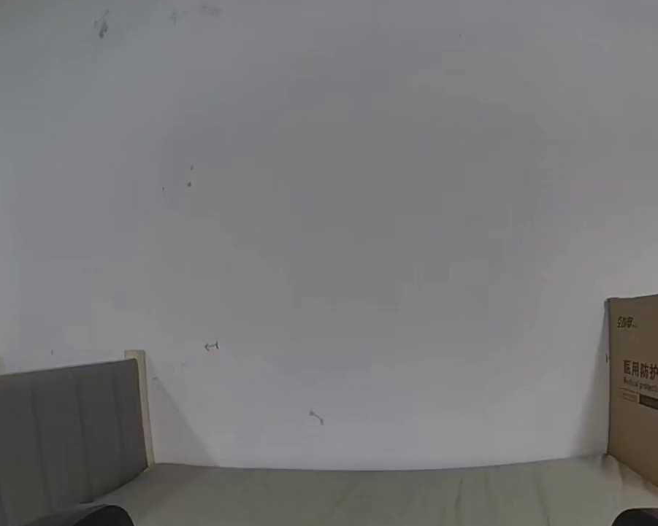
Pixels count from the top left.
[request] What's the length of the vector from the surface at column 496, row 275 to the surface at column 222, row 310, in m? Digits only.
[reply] 0.85
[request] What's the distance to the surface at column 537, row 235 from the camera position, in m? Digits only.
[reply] 1.16
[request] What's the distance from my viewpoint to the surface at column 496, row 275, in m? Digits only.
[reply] 1.17
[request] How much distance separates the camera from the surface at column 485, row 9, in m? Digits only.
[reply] 1.30
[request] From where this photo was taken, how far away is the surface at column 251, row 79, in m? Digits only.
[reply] 1.39
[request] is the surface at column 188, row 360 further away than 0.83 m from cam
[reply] Yes
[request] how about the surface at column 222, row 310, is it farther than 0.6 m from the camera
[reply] Yes
